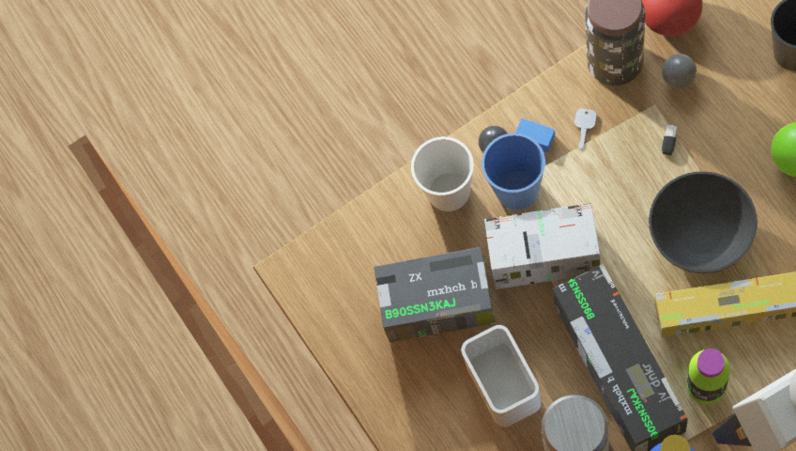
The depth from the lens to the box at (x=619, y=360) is 2.02 meters.
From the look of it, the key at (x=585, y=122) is 2.19 meters from the camera.
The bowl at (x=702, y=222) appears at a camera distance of 2.13 meters.
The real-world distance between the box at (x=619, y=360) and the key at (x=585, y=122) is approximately 0.33 meters.
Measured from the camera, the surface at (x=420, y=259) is 2.10 meters away.
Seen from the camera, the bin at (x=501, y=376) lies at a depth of 2.10 meters.
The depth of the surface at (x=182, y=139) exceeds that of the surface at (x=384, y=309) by 0.84 meters.
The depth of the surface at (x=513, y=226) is 2.08 meters.
